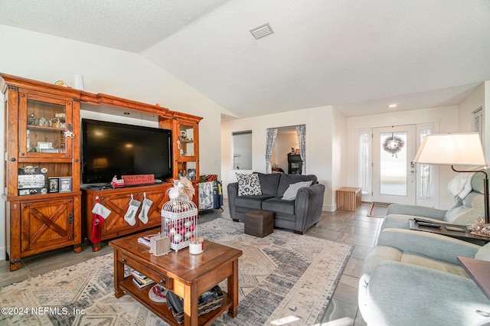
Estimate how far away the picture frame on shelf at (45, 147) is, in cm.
267.8
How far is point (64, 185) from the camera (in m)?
2.73
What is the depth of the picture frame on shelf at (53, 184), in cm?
265.4
